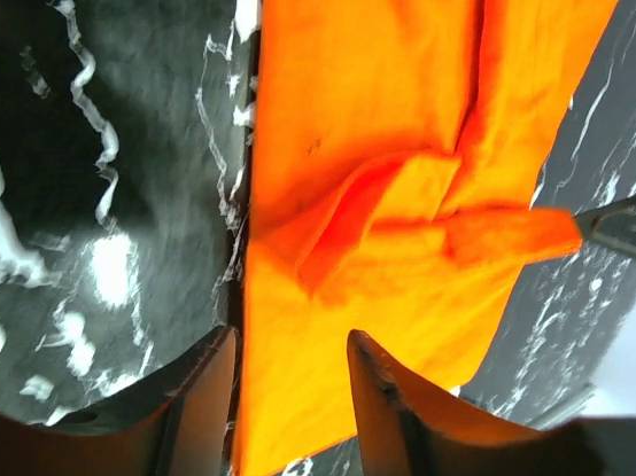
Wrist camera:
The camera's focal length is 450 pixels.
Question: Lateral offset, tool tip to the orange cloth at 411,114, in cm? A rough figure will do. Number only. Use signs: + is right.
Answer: 5

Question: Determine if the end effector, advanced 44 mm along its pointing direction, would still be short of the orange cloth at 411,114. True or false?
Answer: True.

